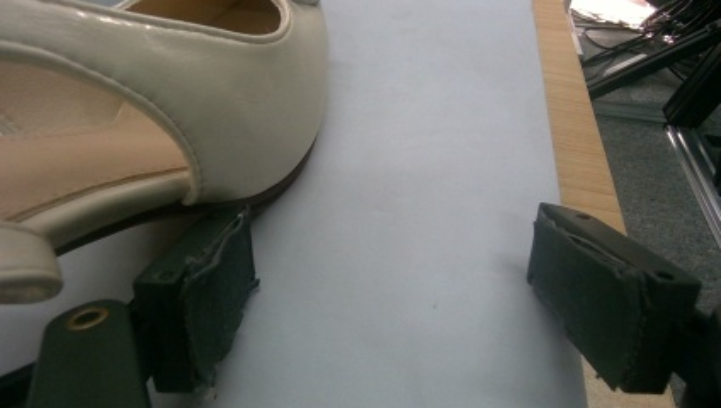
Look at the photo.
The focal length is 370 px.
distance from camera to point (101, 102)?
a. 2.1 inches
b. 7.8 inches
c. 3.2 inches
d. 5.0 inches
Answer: d
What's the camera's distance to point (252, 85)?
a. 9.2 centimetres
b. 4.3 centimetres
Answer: a
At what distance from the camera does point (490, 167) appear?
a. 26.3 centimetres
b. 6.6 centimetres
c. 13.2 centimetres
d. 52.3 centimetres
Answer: c
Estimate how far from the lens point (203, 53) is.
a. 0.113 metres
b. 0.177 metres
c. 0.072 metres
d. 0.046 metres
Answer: c
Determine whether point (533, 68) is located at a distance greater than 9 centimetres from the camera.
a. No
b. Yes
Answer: b
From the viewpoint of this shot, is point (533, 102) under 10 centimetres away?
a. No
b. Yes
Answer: a
